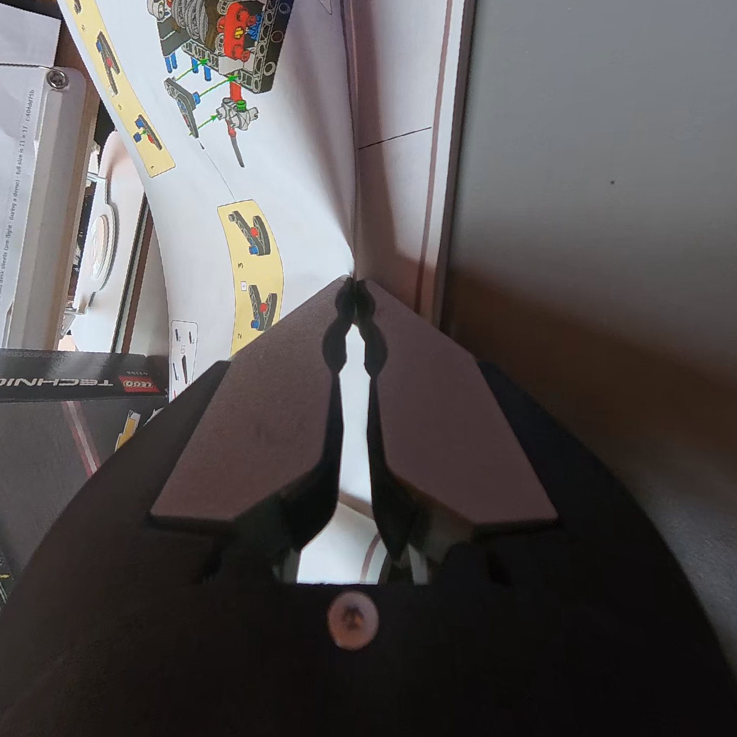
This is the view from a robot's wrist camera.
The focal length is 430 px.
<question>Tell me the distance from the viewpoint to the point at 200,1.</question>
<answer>13.0 cm</answer>
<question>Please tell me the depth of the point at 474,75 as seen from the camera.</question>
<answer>12.8 cm</answer>
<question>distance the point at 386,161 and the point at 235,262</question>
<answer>9.5 cm</answer>
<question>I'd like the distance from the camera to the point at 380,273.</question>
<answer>14.9 cm</answer>
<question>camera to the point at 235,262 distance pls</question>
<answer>20.4 cm</answer>
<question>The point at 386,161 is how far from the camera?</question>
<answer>14.7 cm</answer>
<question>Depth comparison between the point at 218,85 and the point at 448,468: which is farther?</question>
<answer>The point at 218,85</answer>
